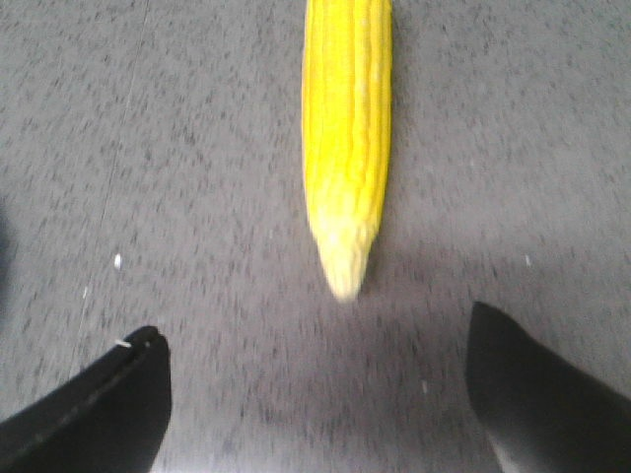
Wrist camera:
Input: What distance along the pointing axis separates the jaws from the corn at pixel 347,61?
Options: 7.7cm | 16.9cm
Output: 16.9cm
Input: Give the lateral move that would center the gripper on the corn at pixel 347,61.
Output: right 1.4cm
Input: up or down, end-effector frame, gripper line to the corn at pixel 347,61, how far
Options: up 6.2cm | down 6.2cm
Output: up 6.2cm
